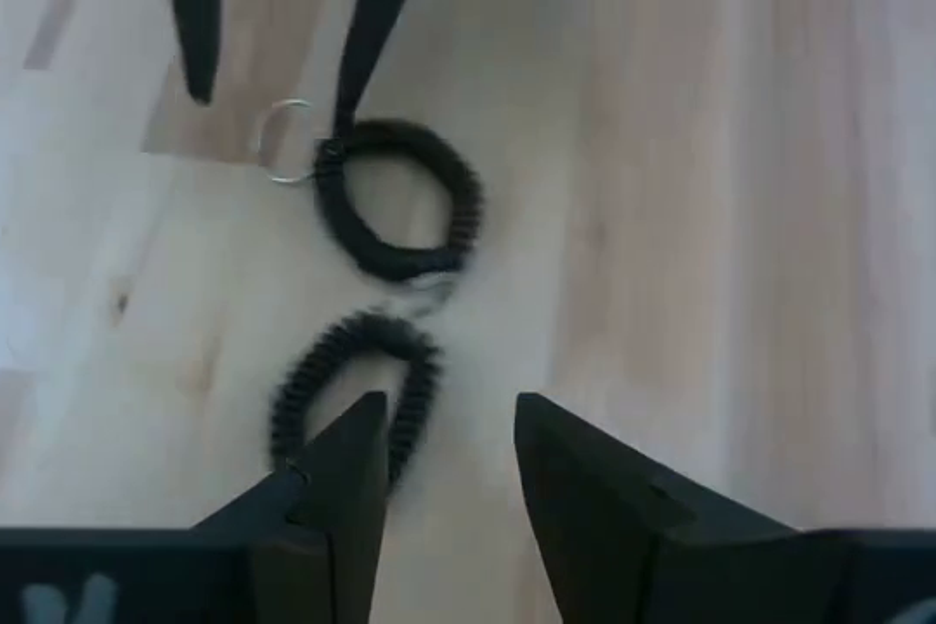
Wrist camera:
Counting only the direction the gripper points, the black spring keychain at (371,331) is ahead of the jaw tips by 4.2 cm.
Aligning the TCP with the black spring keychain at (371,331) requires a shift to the left.
